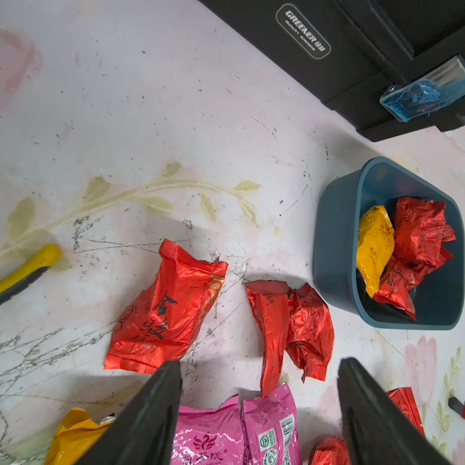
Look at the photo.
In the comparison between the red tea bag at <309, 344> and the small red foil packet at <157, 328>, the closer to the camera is the small red foil packet.
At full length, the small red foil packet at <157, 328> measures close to 89 mm.
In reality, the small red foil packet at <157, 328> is 50 mm wide.
